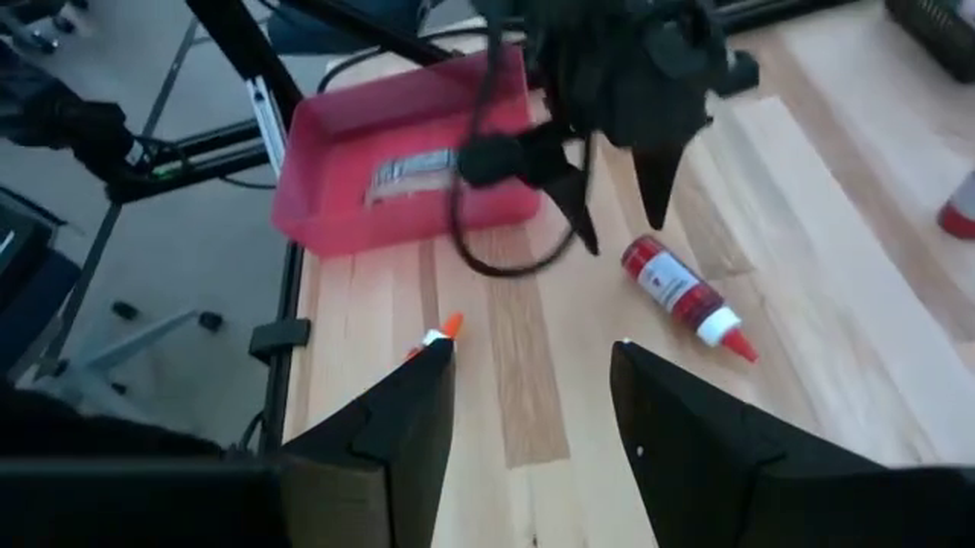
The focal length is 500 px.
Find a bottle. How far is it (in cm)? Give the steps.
Position in the image: (678, 289)
Edge pixels: (628, 246), (757, 359)
Apparent size = √((757 - 628)² + (359 - 246)²) = 171 px
Real size ≈ 12.0 cm
Depth = focal length × real size / apparent size = 500 × 12.0 / 171 = 35.1 cm
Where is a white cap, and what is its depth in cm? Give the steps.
Position in the image: (722, 320)
Edge pixels: (703, 338), (733, 312)
Apparent size = √((733 - 703)² + (338 - 312)²) = 40 px
Real size ≈ 2.7 cm
Depth = focal length × real size / apparent size = 500 × 2.7 / 40 = 33.8 cm
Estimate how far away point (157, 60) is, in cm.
288.1
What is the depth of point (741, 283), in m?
0.387
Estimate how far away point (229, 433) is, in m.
1.385
